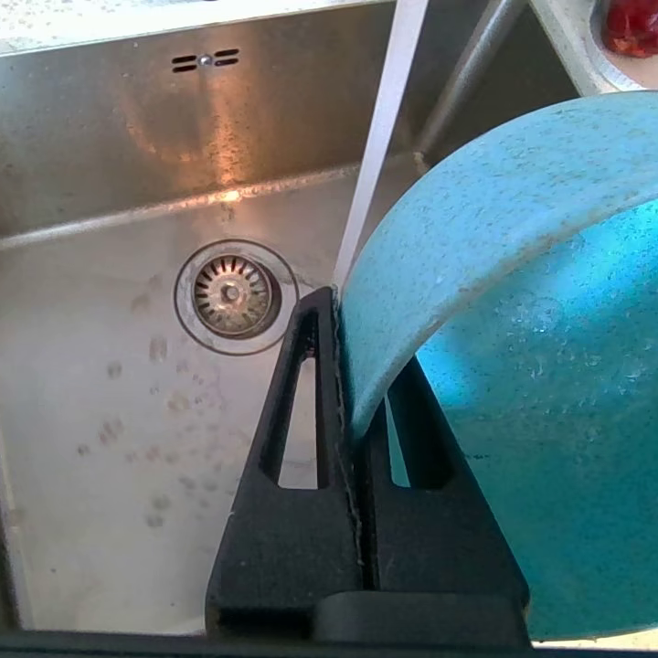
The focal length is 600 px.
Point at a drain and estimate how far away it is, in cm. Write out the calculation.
Pixel: (237, 293)
Endpoints: (212, 348), (256, 243)
Size in pixels = sqrt((256 - 212)**2 + (348 - 243)**2) = 114 px
Real size ~ 11.2 cm
Distance from the camera = focal length * real size / size in pixels = 600 * 11.2 / 114 = 58.9 cm
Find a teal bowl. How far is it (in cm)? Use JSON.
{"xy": [610, 270], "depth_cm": 15.6}
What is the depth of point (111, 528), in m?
0.483
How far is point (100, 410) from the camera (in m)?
0.512
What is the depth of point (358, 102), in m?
0.520
